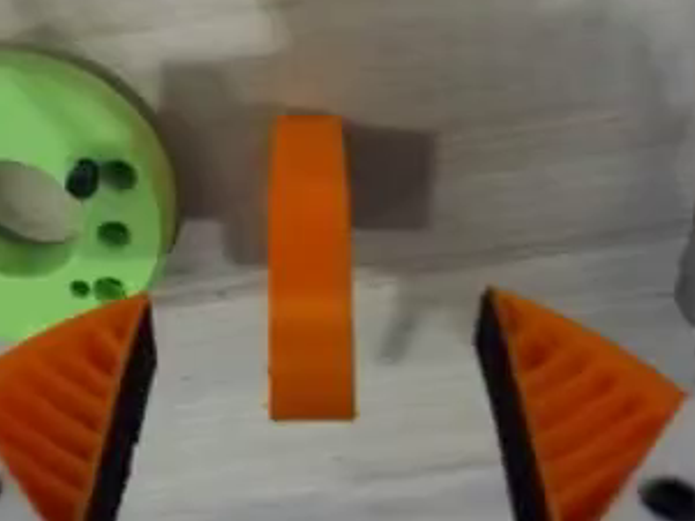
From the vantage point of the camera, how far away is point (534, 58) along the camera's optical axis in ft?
0.791

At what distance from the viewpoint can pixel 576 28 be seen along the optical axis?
9.36 inches

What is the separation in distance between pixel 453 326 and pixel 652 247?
0.220 feet

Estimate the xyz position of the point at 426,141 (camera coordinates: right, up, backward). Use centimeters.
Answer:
(2.3, 3.5, -25.2)

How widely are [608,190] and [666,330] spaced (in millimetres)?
60

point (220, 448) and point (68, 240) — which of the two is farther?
point (220, 448)

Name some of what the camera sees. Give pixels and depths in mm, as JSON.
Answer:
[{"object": "green disc", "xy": [17, 199], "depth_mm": 254}, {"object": "dark screw", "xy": [84, 176], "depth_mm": 221}]

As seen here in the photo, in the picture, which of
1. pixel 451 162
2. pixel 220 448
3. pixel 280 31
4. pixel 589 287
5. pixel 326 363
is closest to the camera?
pixel 326 363

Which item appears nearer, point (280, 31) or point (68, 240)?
point (280, 31)

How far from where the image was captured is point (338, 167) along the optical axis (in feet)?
0.707

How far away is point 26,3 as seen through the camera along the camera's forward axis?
0.742ft

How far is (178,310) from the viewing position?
0.912 ft

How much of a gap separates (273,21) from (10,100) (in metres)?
0.074

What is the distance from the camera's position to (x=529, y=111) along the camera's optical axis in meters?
0.249

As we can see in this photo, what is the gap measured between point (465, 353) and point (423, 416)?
0.099ft

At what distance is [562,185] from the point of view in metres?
0.262

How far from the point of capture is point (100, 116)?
8.81 inches

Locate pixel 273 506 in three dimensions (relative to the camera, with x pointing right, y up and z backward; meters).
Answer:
(-0.029, -0.096, -0.326)
